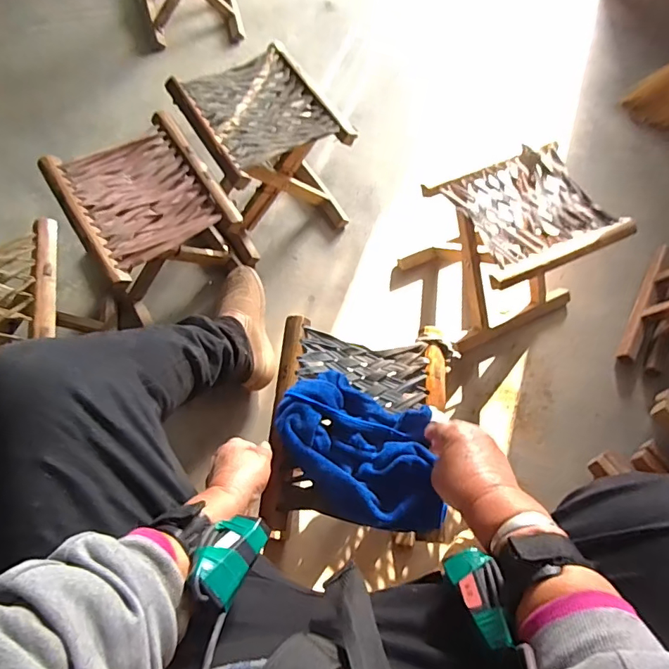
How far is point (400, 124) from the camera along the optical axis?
121.0cm

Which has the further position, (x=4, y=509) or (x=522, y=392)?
(x=522, y=392)

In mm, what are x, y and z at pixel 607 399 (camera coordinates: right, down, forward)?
(513, 121, 889)

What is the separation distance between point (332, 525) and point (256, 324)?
14.48 inches

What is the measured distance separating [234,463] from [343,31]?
1306mm

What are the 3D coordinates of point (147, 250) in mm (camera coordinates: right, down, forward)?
(-283, -127, 728)

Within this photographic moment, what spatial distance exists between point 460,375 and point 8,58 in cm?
130.4

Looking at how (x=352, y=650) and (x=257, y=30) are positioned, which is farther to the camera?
(x=257, y=30)

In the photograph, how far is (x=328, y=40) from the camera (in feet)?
4.297

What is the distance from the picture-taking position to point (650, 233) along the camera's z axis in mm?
1029

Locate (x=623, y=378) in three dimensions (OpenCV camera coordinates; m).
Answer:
(0.553, 0.084, 0.903)

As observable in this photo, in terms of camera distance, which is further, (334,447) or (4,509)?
(334,447)

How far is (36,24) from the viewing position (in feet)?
3.880

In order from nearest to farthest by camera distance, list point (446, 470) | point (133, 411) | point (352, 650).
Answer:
point (352, 650) → point (446, 470) → point (133, 411)

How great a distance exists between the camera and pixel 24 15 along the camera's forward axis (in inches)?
46.14

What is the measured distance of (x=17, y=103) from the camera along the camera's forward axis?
46.30 inches

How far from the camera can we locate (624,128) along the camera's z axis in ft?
3.904

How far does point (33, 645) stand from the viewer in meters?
0.255

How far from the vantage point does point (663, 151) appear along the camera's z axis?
3.829ft

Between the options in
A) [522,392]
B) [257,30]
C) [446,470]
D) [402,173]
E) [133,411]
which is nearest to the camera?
[446,470]

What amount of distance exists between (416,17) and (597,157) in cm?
71.1

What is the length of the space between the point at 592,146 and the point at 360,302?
72.9cm

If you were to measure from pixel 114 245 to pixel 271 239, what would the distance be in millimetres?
367
